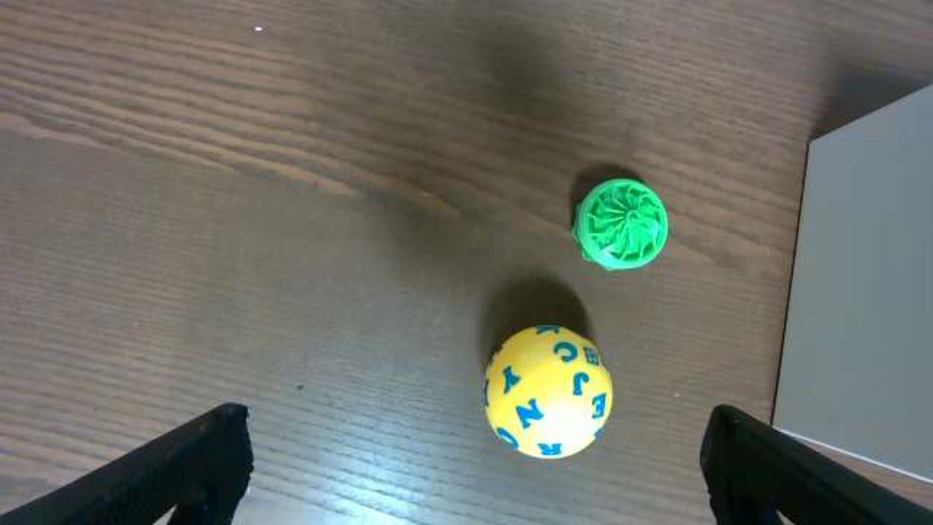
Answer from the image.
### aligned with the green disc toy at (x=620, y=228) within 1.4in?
no

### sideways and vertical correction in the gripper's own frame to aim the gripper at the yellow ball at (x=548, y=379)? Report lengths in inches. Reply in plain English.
Move 1.5in right and 2.9in down.

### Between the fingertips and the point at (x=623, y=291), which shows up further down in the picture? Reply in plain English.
In the picture, the fingertips appear further down.

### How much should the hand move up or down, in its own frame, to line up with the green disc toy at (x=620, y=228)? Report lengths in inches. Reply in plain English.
The gripper should go 1.0in down.

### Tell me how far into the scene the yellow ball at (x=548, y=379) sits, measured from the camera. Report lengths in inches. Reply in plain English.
Somewhere near 8.6in.

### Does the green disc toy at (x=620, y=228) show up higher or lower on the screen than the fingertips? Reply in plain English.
The green disc toy at (x=620, y=228) is higher in the photo.

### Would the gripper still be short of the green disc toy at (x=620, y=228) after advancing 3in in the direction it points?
yes

